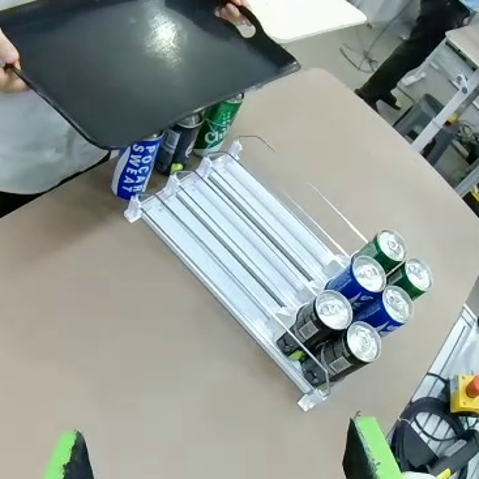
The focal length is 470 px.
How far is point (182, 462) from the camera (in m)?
0.548
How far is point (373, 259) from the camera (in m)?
0.608
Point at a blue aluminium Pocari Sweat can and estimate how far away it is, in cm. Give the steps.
Location: (360, 281)
Edges: (346, 269), (375, 298)
Span in pixels = √((375 - 346)² + (298 - 269)²) = 41 px
Real span ≈ 5.2 cm
Distance = focal length · real span / span in pixels = 470 · 5.2 / 41 = 59.6 cm
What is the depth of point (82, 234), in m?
0.639
